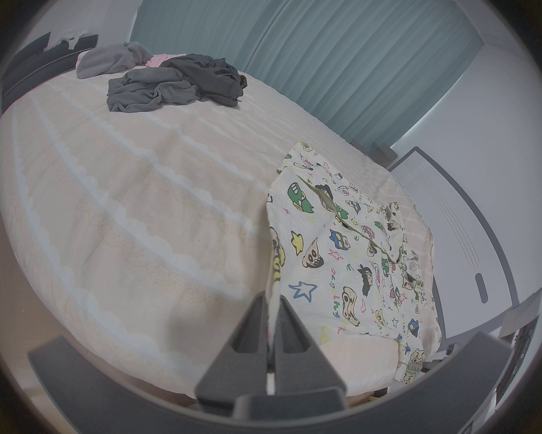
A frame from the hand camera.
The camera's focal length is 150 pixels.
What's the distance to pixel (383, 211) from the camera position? approximately 0.459 m
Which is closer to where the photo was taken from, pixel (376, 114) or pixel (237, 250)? pixel (237, 250)
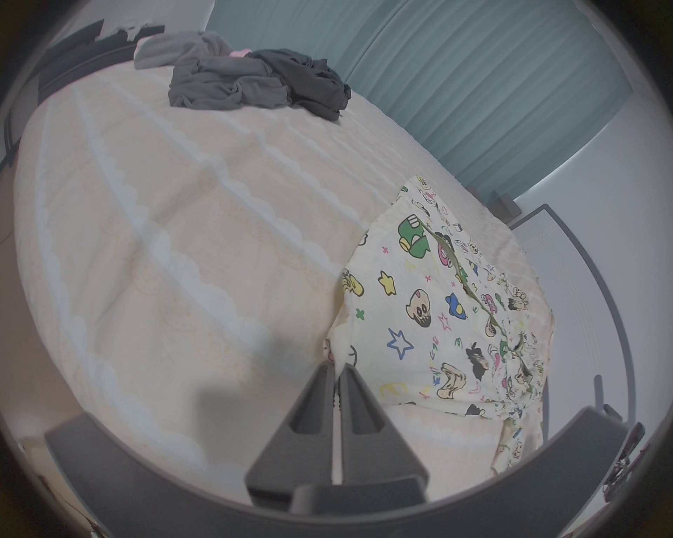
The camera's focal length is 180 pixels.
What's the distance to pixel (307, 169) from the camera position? approximately 0.194 m
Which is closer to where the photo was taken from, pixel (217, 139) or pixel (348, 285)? pixel (348, 285)
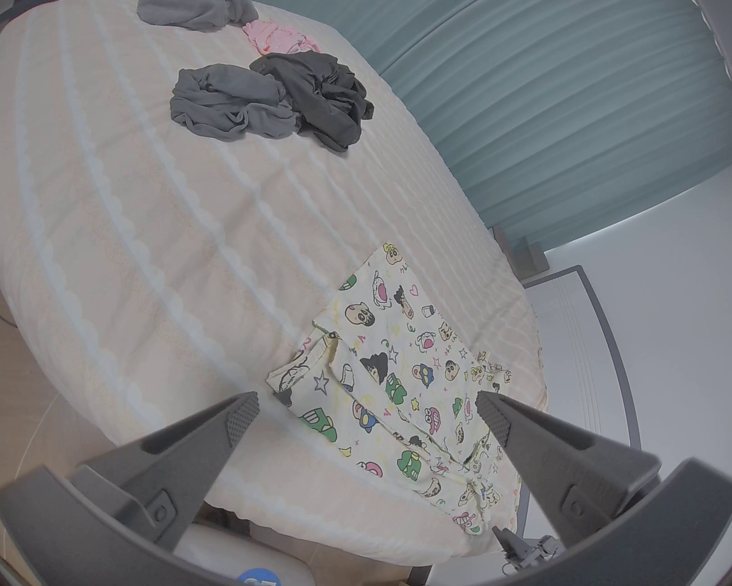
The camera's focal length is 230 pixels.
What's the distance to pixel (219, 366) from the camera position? approximately 0.185 m
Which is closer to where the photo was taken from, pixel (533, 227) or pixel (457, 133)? pixel (457, 133)
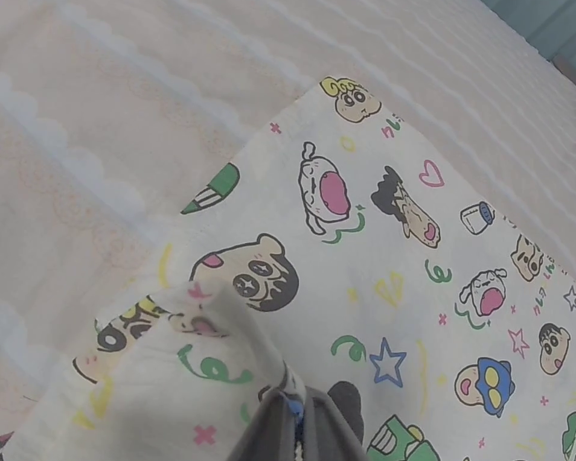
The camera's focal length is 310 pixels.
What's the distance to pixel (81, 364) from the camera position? approximately 0.104 m
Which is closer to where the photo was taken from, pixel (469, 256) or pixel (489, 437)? pixel (489, 437)
